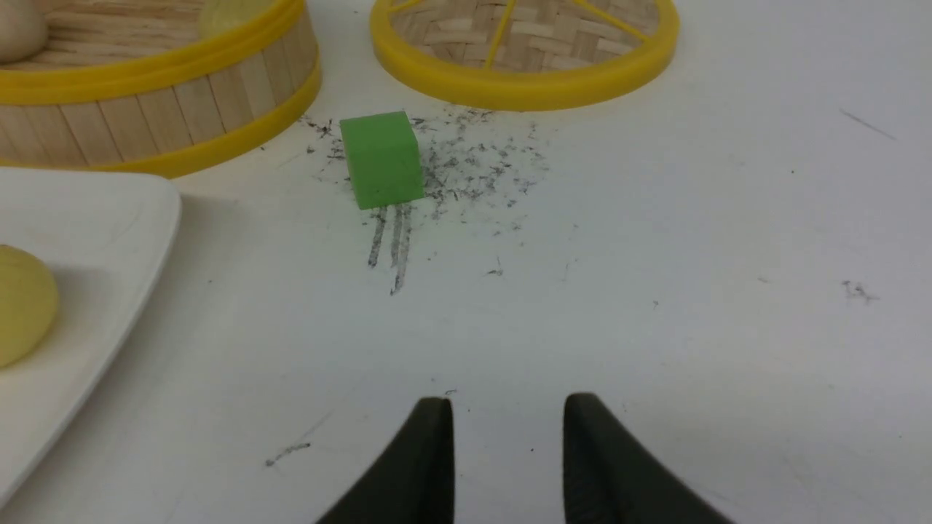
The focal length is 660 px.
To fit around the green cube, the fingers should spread 0.035 metres.
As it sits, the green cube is 0.035 metres tall.
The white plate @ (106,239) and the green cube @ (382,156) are 0.136 metres apart.
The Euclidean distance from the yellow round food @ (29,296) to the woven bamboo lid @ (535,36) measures 0.317 metres.
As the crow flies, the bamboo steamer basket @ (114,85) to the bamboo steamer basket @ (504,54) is 0.221 metres.
